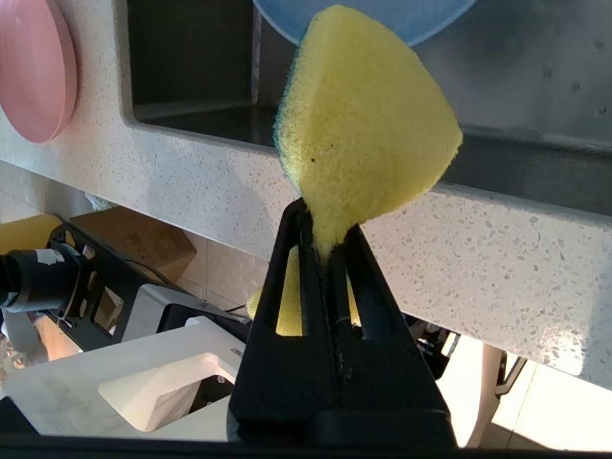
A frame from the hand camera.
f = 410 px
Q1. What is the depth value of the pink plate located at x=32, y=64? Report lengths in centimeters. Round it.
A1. About 50 centimetres.

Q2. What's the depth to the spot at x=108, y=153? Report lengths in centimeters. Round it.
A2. It's 48 centimetres away.

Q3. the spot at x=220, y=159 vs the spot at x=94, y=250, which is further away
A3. That would be the spot at x=94, y=250.

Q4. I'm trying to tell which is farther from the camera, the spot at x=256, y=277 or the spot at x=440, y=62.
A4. I'd go with the spot at x=256, y=277.

